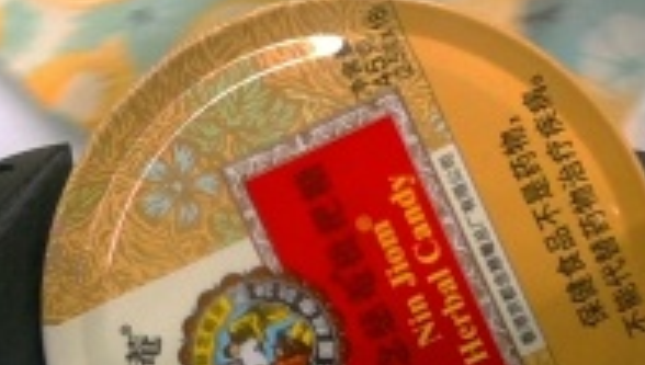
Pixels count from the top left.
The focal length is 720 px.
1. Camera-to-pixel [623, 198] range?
It's roughly 74 mm from the lens.
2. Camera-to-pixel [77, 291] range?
It's roughly 71 mm from the lens.
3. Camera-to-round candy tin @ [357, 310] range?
It's roughly 72 mm from the lens.
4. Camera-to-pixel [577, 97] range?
It's roughly 75 mm from the lens.
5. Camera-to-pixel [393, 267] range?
It's roughly 73 mm from the lens.
